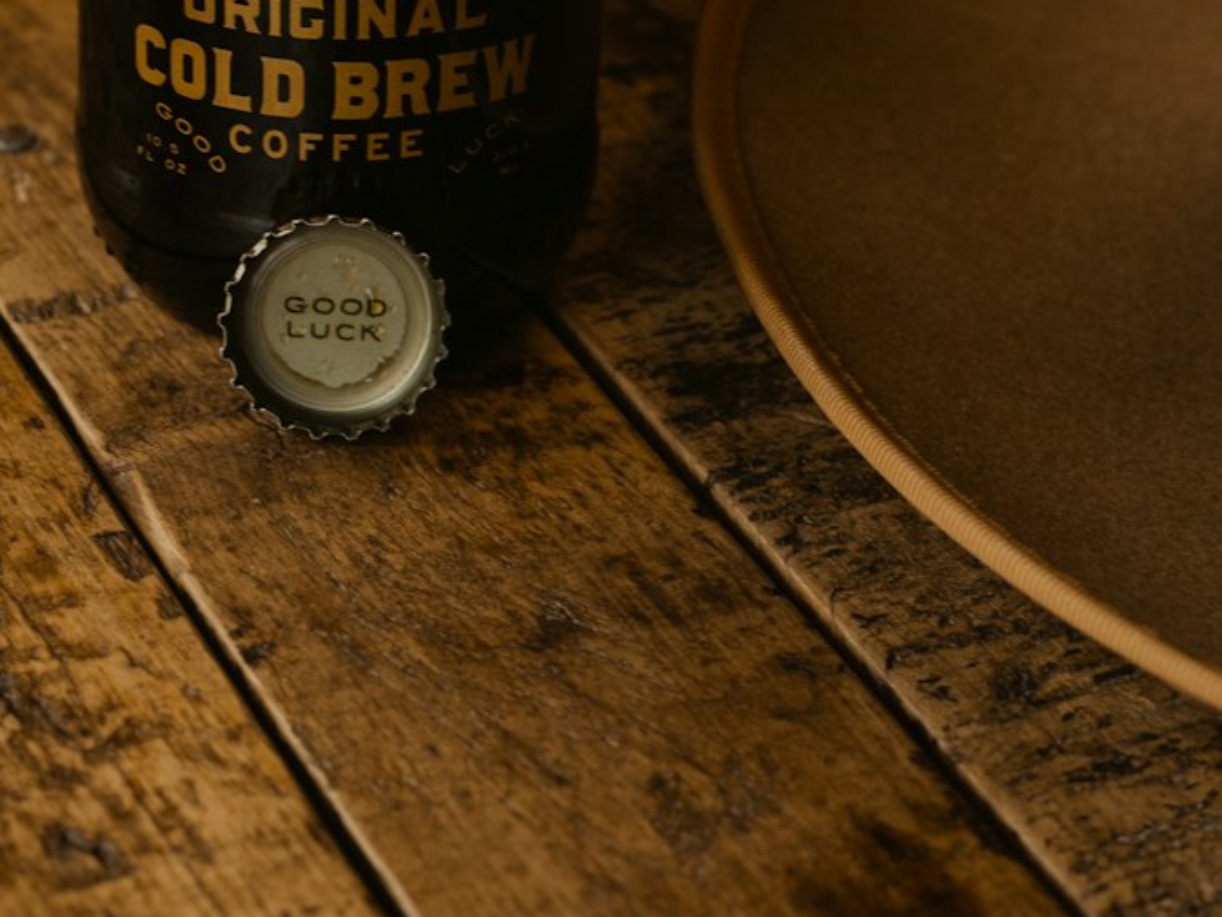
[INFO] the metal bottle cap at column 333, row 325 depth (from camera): 54.9 cm.
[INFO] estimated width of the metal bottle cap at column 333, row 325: 3.1 cm.
